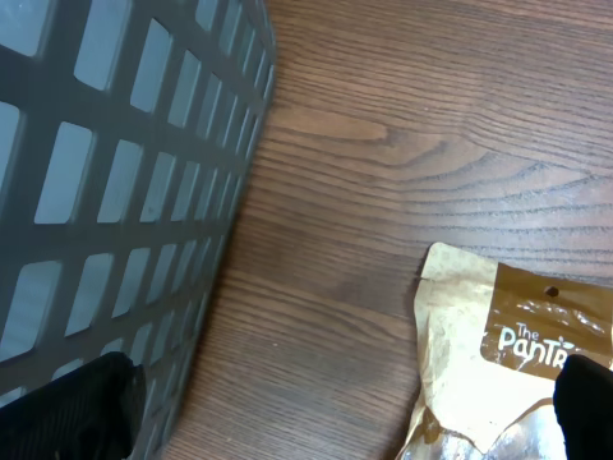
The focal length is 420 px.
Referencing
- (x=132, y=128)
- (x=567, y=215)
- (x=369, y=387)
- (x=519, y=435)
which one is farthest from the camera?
(x=369, y=387)

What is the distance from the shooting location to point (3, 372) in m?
0.115

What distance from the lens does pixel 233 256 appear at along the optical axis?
298mm

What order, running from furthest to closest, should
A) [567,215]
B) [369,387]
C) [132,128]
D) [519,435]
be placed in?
[369,387] > [567,215] > [519,435] > [132,128]

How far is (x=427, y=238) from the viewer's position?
26.9 centimetres

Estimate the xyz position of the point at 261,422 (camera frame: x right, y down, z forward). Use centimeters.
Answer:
(-3.2, 13.6, 29.5)

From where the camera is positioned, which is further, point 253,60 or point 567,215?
point 567,215

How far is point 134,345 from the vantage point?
7.51 inches

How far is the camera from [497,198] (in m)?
0.259

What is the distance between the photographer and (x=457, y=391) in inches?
9.10

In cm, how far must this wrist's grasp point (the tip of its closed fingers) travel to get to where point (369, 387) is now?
20.0

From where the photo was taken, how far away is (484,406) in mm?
227

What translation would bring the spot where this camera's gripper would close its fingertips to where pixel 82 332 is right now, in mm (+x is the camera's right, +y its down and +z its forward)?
(-82, 1, 50)

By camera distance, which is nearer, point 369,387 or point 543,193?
point 543,193

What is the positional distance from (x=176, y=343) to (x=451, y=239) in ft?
0.597

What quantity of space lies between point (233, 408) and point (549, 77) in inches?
12.15

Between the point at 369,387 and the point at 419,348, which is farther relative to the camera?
the point at 369,387

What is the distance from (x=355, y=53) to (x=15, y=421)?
0.271m

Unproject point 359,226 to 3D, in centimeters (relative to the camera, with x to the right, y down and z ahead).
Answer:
(3.6, -0.2, 27.8)

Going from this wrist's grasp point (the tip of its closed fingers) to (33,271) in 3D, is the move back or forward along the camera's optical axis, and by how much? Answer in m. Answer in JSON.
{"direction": "forward", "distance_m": 0.019}

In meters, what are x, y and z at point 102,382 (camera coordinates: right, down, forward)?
(-0.040, 0.030, 0.085)

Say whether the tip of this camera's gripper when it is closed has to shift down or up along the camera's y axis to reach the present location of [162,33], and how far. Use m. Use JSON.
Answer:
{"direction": "up", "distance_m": 0.097}

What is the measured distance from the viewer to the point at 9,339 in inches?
4.46

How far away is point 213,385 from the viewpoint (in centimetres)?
30.2

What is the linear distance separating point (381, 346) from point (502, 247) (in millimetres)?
103

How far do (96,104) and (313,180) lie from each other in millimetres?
179

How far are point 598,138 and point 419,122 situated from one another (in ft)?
0.366
